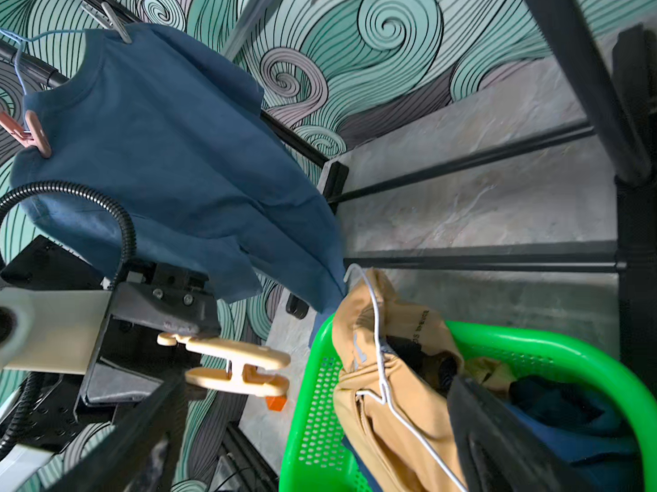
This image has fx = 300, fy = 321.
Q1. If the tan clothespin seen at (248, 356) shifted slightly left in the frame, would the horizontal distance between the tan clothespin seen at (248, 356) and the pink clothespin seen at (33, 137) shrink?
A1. yes

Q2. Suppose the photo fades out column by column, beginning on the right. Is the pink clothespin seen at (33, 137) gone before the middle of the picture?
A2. no

